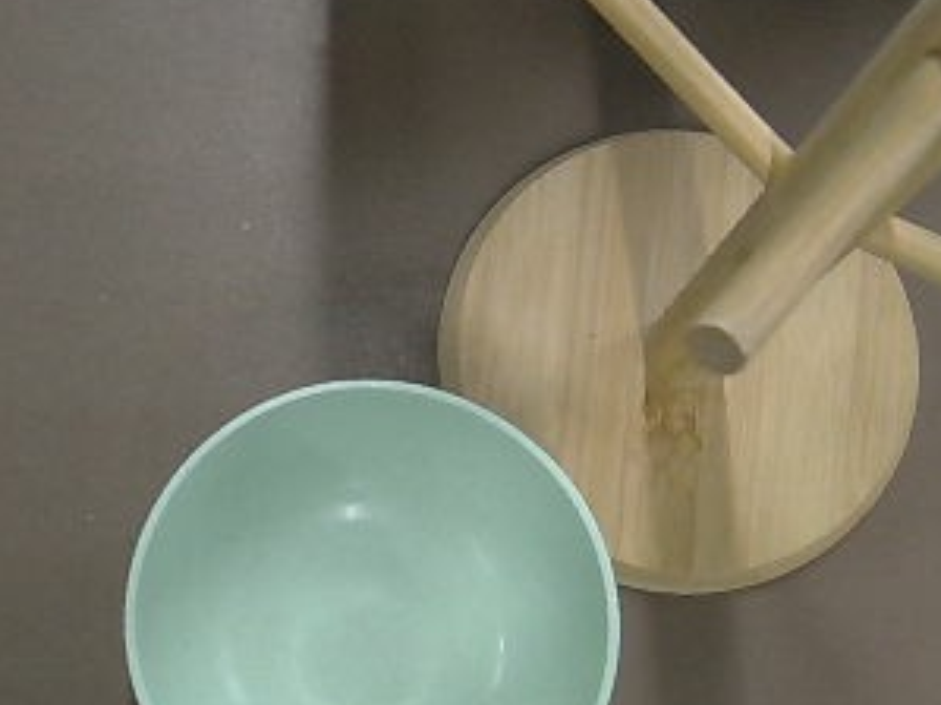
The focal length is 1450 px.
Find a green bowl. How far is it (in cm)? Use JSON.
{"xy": [372, 609], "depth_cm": 44.4}
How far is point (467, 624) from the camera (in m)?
0.439
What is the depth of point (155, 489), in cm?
46.3
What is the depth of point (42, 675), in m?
0.451
